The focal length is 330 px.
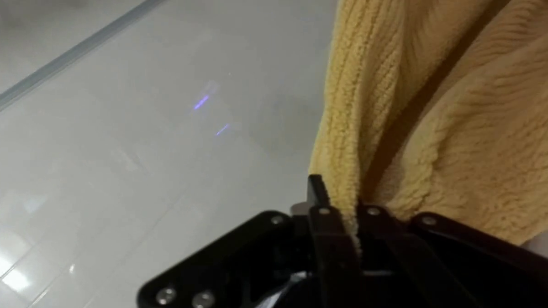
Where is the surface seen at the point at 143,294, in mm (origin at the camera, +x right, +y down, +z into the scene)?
(-32, 35, 82)

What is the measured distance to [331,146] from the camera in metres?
0.150

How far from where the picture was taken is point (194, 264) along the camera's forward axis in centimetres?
9.6

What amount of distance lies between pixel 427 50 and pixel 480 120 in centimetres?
4.6

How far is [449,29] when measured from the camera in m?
0.184

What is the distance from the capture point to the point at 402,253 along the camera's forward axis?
9.6 centimetres

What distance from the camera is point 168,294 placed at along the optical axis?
8.4 cm

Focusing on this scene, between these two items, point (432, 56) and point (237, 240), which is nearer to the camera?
point (237, 240)

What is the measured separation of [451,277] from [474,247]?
0.091 ft

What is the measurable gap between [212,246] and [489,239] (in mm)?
90

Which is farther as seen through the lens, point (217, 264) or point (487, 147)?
point (487, 147)

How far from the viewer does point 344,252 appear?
3.76 inches

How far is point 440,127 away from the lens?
0.167m

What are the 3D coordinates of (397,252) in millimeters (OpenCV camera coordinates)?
(35, 28, 96)

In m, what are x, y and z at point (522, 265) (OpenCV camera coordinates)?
(0.072, 0.032, 0.098)

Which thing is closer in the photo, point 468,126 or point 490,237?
point 490,237

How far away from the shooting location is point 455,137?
172mm

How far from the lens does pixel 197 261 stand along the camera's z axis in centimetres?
9.8

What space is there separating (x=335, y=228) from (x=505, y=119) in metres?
0.121

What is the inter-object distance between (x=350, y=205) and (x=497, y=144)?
94 millimetres
